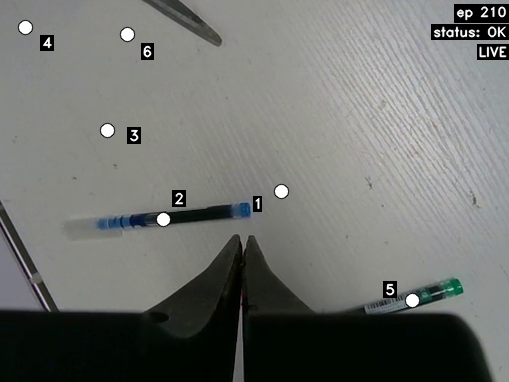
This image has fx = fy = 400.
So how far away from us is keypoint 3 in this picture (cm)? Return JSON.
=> {"value_cm": 29.0}
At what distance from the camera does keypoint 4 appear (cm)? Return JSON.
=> {"value_cm": 30.2}
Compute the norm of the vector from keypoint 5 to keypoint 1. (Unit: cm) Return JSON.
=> {"value_cm": 10.5}
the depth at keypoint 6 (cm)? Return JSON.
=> {"value_cm": 28.3}
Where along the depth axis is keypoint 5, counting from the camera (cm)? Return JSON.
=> {"value_cm": 23.9}
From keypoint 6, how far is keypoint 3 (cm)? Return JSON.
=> {"value_cm": 6.9}
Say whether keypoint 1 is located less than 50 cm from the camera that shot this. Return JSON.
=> {"value": true}
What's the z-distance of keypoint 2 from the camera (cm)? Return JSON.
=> {"value_cm": 27.6}
